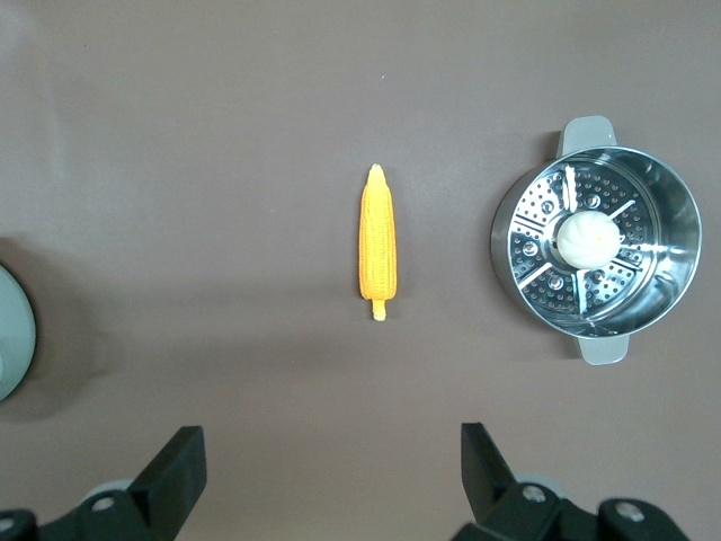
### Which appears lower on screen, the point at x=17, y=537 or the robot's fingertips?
the point at x=17, y=537

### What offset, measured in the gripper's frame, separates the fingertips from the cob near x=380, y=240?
1.4 inches right, 2.1 inches up and 16.3 inches forward

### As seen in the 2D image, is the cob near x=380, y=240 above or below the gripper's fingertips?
above

